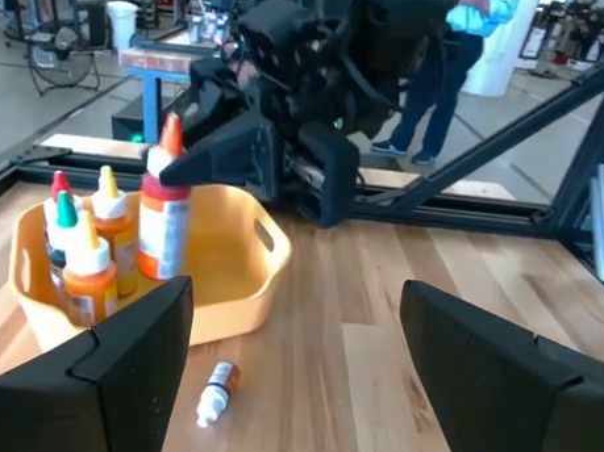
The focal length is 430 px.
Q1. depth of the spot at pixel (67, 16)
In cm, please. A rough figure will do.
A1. 439 centimeters

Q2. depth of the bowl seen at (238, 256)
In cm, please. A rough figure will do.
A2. 44 centimeters

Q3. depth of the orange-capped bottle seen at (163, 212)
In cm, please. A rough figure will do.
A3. 29 centimeters

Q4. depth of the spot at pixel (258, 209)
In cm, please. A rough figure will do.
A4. 39 centimeters

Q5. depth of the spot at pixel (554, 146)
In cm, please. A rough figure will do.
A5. 385 centimeters

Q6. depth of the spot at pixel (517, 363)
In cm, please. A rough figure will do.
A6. 7 centimeters

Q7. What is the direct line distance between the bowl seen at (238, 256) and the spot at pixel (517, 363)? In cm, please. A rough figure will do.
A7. 39 centimeters

